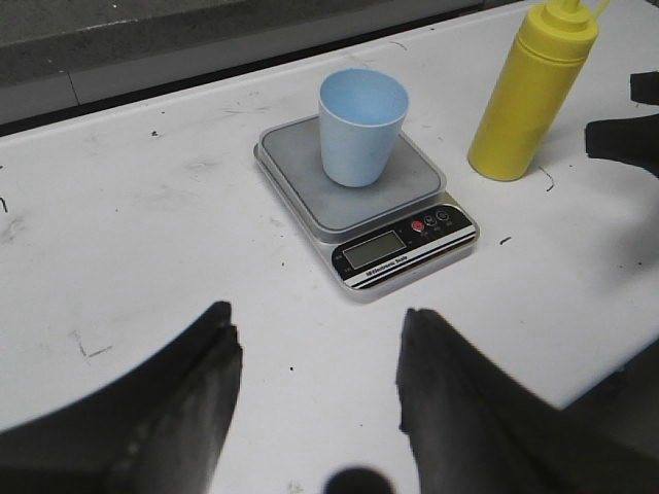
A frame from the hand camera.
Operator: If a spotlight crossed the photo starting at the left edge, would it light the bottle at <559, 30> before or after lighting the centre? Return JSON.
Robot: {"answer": "after"}
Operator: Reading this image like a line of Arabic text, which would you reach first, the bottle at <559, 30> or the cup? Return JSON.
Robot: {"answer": "the bottle"}
